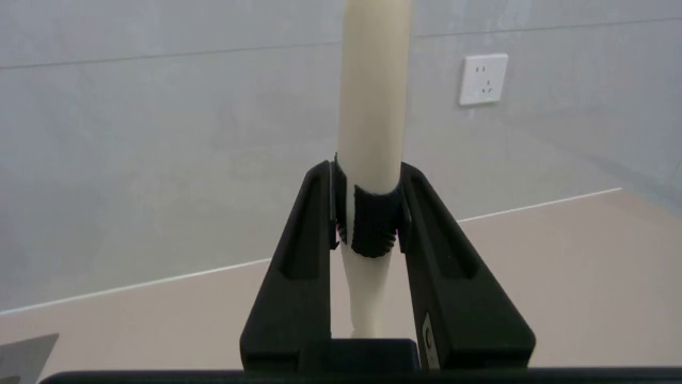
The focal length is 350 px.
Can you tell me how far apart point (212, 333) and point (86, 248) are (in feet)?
0.799

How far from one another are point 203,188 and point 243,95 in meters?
0.162

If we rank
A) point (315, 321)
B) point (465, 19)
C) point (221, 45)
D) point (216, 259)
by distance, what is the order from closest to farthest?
point (315, 321) < point (221, 45) < point (465, 19) < point (216, 259)

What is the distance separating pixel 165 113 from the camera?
0.482 m

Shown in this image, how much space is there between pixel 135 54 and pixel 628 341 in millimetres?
787

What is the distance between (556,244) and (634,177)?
394mm

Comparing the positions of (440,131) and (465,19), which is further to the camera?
(440,131)

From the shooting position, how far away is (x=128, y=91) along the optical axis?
1.495 ft

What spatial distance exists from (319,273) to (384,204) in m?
0.028

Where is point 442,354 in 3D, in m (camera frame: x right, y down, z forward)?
(0.018, 0.029, 0.062)

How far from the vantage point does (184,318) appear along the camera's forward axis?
1.790 ft

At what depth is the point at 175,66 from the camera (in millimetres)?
457

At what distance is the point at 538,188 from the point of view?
0.778 meters

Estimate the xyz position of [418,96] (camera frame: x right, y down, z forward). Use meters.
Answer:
(0.127, -0.156, 0.575)

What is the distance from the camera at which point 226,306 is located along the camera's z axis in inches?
22.22

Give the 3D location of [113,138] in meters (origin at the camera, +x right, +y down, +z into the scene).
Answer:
(-0.314, -0.074, 0.478)

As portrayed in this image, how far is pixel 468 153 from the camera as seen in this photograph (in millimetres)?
666

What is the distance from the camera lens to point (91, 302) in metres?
0.574

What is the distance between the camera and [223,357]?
489 mm

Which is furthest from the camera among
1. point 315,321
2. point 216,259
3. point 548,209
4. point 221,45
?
point 548,209

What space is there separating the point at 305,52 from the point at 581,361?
0.577 meters

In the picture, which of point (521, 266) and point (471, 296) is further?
point (521, 266)

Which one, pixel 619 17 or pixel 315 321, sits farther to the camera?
pixel 619 17
